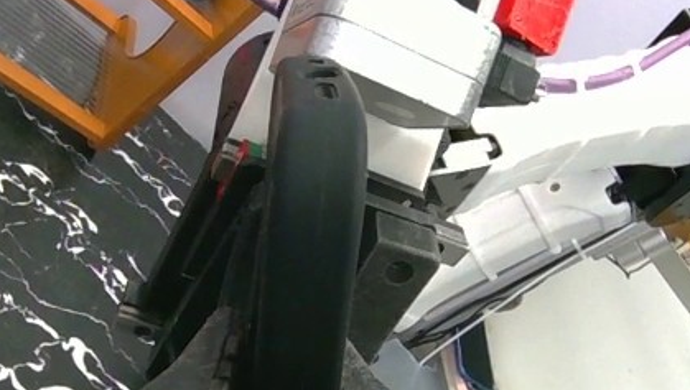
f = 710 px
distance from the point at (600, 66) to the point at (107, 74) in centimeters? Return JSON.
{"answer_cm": 44.0}

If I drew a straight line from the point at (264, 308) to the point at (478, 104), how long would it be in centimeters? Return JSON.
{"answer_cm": 8.6}

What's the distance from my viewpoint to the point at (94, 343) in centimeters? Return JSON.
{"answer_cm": 49.2}

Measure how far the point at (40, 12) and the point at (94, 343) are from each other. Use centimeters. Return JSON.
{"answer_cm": 32.4}

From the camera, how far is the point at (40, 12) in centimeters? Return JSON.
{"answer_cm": 63.7}

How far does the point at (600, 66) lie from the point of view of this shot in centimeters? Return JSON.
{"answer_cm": 39.6}

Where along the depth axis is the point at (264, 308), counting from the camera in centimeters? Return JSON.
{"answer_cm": 9.3}

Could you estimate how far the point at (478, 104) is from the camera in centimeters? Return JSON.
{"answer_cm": 16.1}

